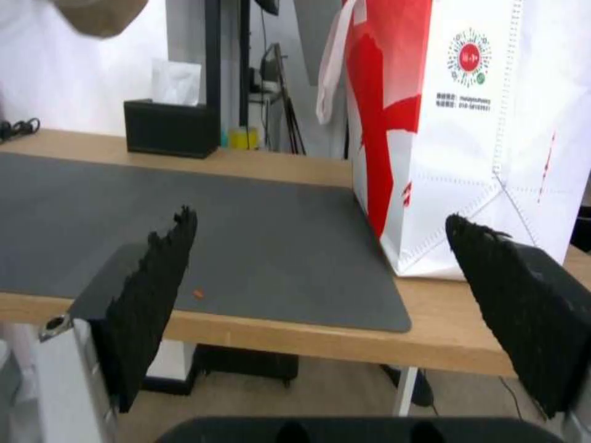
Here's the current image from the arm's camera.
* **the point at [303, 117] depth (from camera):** 117 inches
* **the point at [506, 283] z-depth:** 4 inches
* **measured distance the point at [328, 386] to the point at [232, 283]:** 45 inches
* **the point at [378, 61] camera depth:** 14 inches
